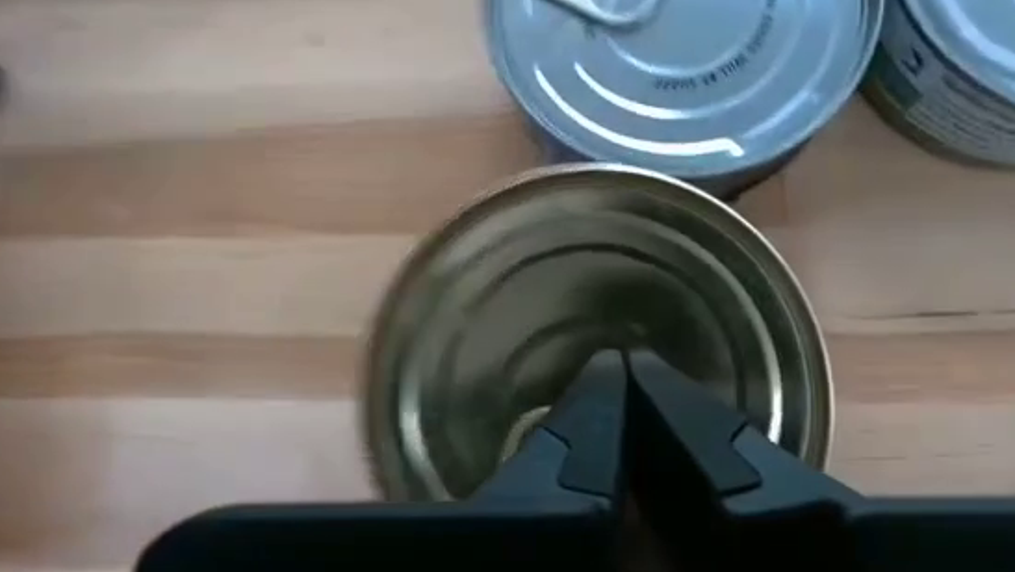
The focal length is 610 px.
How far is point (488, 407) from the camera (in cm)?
11.8
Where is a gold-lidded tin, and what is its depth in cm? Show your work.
Pixel: (596, 259)
Edge pixels: (367, 344), (807, 305)
Apparent span = √((807 − 367)² + (344 − 305)²) = 442 px
Real span ≈ 8.2 cm
Depth = focal length × real span / apparent span = 610 × 8.2 / 442 = 11.3 cm
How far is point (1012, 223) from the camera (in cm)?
15.4
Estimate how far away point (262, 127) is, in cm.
17.3
